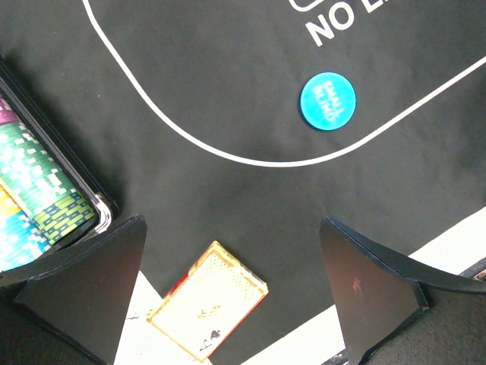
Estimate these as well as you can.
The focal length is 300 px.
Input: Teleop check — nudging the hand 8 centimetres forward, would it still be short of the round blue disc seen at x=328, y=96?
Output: yes
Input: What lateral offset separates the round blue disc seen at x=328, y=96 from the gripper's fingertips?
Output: Roughly 80 millimetres right.
